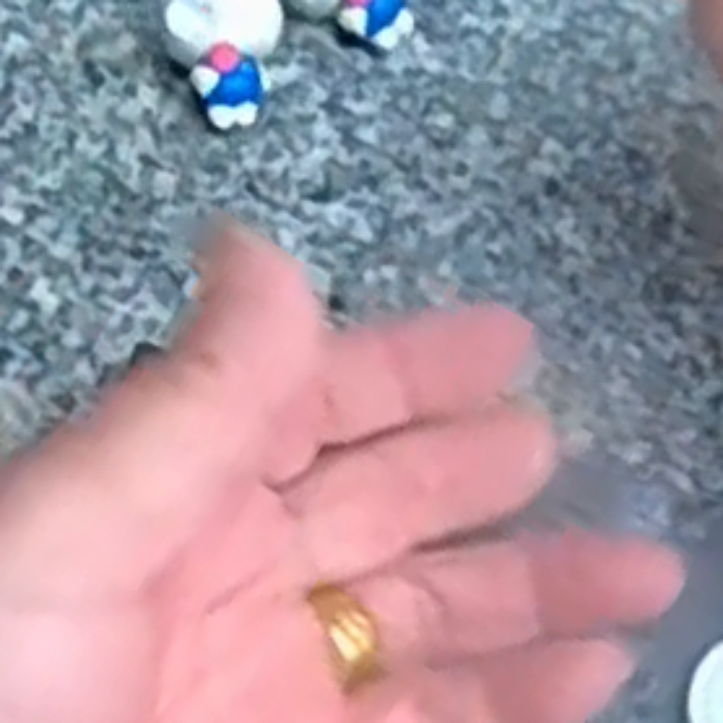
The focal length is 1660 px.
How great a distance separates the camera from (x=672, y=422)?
35.0cm

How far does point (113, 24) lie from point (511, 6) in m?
0.089

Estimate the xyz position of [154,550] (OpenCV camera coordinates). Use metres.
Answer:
(-0.026, 0.024, 0.210)

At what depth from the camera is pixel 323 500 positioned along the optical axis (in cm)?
26.6

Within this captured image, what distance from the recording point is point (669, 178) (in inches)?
14.55

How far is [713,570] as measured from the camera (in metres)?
0.318

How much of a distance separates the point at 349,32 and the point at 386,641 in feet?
0.521

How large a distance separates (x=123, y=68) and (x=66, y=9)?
0.064ft

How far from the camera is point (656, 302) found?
360 mm

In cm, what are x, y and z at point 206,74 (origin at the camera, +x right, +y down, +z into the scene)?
(-3.3, -6.0, 35.6)

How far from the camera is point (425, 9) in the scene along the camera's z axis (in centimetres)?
37.9

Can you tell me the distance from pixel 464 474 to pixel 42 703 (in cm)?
9.9

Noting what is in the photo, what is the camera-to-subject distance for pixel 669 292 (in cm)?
36.1

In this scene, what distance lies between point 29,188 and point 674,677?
6.68 inches

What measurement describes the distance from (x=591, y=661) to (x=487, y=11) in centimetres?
18.2

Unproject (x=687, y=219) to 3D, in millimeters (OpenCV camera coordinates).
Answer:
(71, -31, 366)

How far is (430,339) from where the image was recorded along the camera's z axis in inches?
11.06

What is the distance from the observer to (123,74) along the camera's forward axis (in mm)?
370
